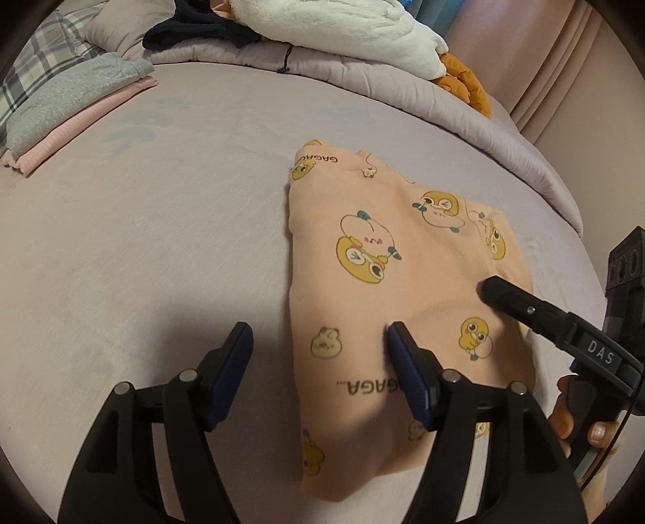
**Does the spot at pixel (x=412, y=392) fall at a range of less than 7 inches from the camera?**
yep

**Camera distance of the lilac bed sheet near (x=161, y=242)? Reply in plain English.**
I'd say 4.8 inches.

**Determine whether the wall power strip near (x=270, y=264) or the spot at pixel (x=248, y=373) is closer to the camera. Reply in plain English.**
I don't see a wall power strip.

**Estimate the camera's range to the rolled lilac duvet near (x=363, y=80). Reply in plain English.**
The depth is 13.9 inches.

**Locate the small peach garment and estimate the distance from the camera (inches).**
(x=403, y=274), 4.9 inches

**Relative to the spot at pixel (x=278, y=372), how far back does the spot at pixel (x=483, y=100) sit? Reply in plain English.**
13.9 inches more distance.

